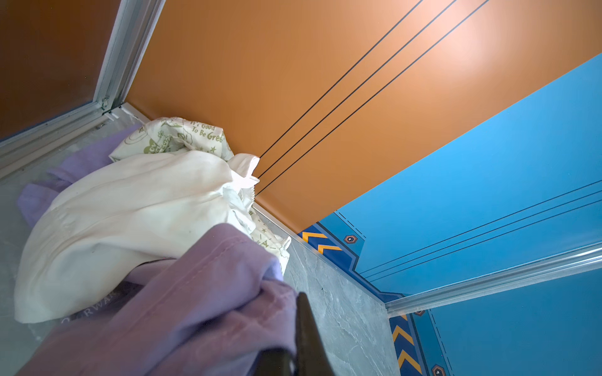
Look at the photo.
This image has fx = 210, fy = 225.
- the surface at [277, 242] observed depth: 44.7 centimetres
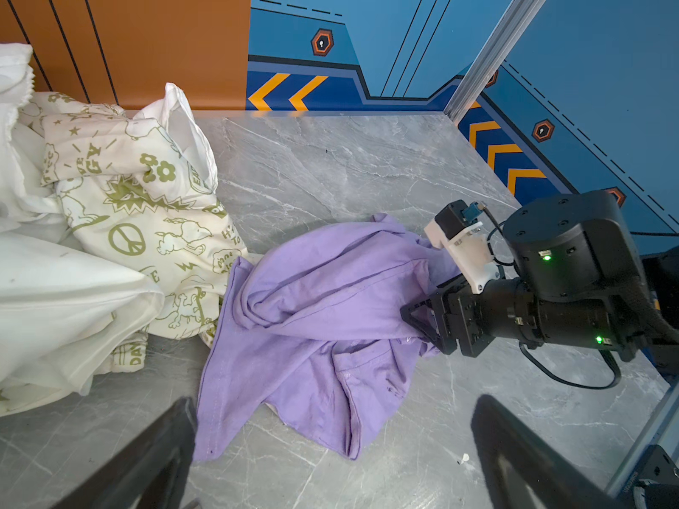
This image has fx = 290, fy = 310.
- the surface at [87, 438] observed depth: 24.4 centimetres
